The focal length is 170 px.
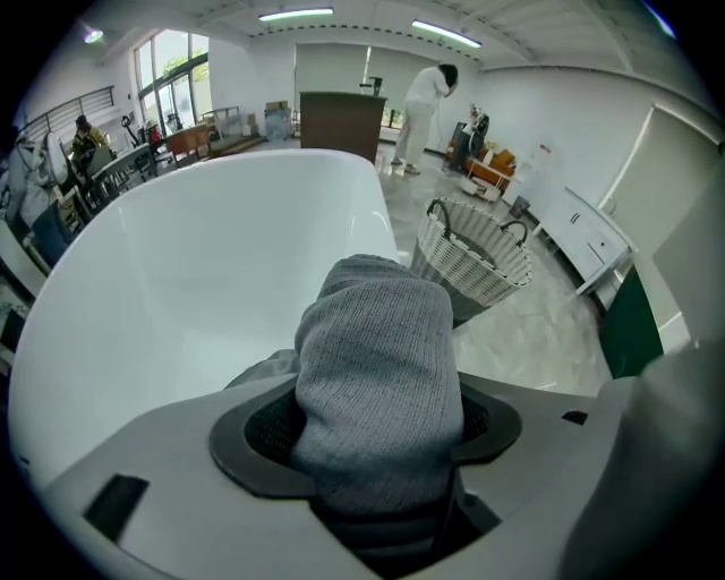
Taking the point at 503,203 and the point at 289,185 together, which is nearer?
the point at 289,185

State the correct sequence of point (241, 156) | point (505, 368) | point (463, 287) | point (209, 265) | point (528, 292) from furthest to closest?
1. point (528, 292)
2. point (505, 368)
3. point (463, 287)
4. point (209, 265)
5. point (241, 156)

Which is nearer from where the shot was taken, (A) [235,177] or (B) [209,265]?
(A) [235,177]

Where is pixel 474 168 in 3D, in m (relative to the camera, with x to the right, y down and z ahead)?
(1.899, -2.220, 2.458)

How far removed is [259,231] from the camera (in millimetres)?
291

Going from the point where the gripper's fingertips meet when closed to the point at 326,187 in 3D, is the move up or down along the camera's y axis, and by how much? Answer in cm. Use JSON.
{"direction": "up", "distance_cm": 21.9}

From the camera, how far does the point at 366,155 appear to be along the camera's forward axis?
35.14 inches

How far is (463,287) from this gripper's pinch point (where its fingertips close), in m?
0.449

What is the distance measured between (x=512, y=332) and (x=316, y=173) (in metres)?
1.086

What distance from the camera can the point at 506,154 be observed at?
215.6cm

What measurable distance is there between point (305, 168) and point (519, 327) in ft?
3.845

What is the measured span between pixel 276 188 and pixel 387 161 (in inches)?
112.40

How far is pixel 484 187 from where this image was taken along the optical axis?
1.821m

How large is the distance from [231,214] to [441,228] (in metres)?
0.496

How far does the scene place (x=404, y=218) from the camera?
125.8 centimetres

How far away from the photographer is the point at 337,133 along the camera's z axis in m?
0.773

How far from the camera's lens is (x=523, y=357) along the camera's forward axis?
67.5 cm

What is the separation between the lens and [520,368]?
63.9 cm

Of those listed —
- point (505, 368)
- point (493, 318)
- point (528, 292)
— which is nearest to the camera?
point (505, 368)

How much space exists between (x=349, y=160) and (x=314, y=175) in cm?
6.4

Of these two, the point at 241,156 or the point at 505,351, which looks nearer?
the point at 241,156

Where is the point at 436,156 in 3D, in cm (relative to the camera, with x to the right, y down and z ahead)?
(173.1, -343.8, 362.0)

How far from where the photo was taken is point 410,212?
1.330 metres

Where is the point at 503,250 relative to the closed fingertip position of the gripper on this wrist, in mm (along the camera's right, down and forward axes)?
(521, -209, 462)

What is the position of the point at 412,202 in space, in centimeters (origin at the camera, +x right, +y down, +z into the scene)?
(40.2, -81.5, 146.7)

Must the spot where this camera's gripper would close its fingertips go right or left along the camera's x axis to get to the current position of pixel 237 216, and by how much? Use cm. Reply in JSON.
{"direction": "left", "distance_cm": 26.5}

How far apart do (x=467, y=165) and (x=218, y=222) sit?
394.1cm
